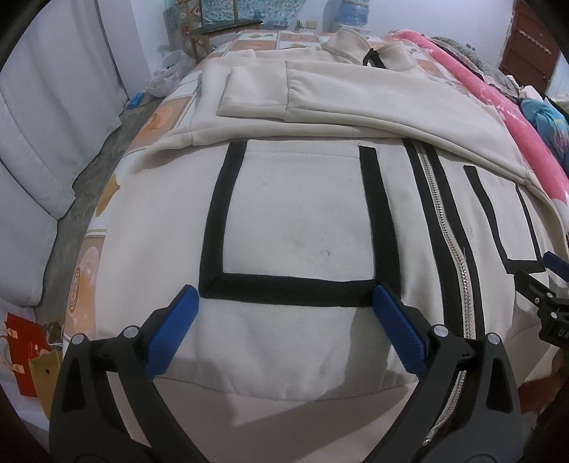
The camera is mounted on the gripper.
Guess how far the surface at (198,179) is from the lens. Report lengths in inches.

Approx. 5.8 inches.

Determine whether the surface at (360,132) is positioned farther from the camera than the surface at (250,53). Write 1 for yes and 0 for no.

0

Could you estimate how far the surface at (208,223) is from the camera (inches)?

Approx. 5.1 inches.

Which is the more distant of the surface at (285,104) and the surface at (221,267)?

The surface at (285,104).

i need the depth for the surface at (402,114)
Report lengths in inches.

Approx. 7.1 inches.

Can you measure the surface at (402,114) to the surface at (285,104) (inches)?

Approx. 4.8 inches.

